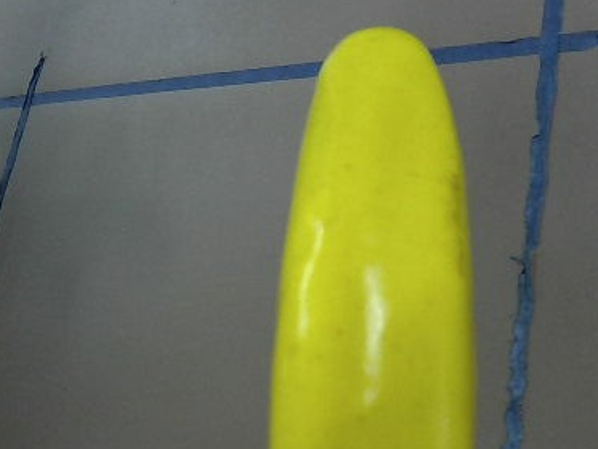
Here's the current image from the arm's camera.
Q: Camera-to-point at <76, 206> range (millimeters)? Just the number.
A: 514
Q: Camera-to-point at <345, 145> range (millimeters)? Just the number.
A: 138
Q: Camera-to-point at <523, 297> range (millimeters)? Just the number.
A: 337
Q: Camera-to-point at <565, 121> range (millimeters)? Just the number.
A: 350
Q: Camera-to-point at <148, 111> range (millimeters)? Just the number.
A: 504
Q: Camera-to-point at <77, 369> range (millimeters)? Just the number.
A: 468
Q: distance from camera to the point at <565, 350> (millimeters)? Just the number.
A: 322
